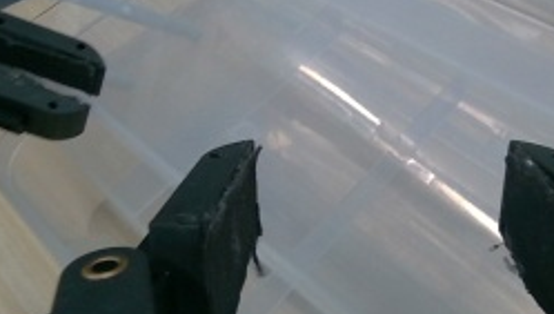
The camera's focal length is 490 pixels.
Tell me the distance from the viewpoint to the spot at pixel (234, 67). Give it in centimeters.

40.6

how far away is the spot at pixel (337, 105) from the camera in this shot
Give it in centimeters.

36.9

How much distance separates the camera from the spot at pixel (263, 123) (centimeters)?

37.6

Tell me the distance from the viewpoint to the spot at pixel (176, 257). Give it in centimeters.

7.2

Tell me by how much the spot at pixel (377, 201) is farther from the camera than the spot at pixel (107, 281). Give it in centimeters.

26.3

